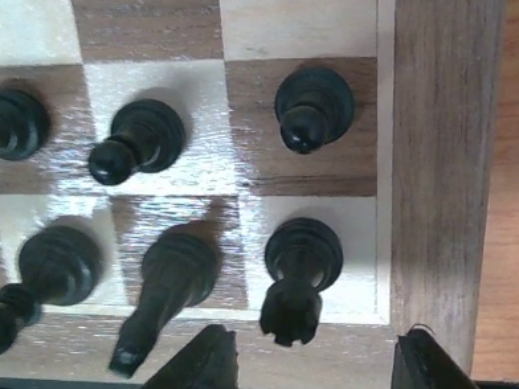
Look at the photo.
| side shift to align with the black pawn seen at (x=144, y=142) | 3.4 cm left. |
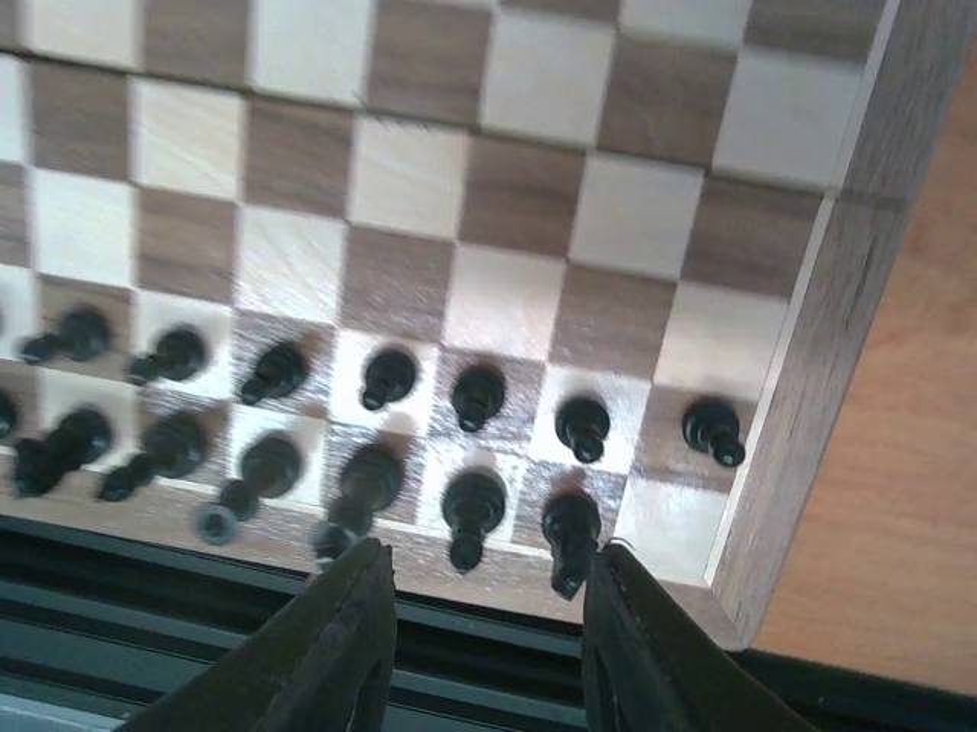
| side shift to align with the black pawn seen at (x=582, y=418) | 2.4 cm right. |
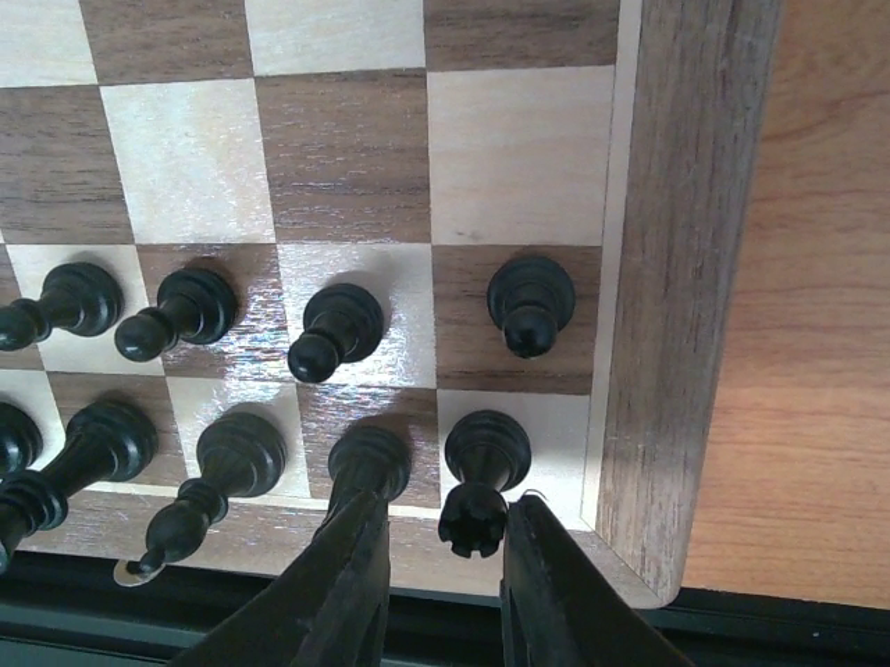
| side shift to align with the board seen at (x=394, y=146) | 1.1 cm left. |
